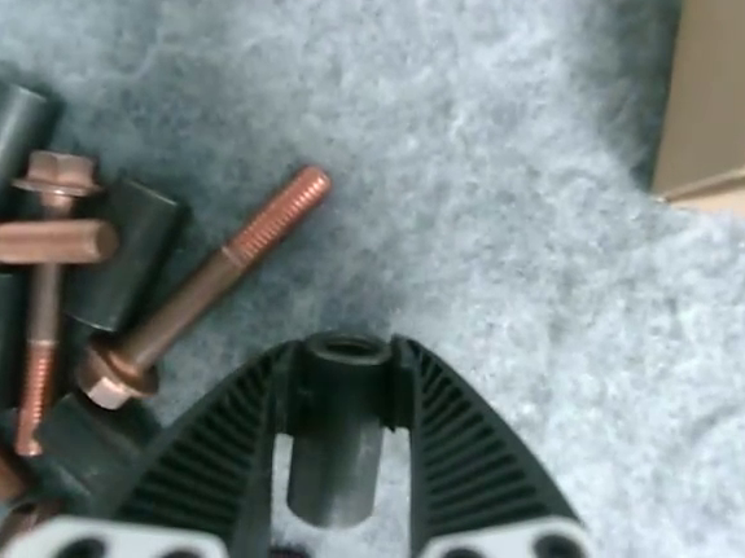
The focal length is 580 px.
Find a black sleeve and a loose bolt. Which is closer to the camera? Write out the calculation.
Black sleeve: pixel (336, 434), depth ≈ 11.2 cm
Loose bolt: pixel (206, 279), depth ≈ 13.4 cm
Compare the depths: 11.2 < 13.4
Closer: black sleeve
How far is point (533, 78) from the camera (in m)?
0.137
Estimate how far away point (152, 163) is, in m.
0.143
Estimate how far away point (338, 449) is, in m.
0.113
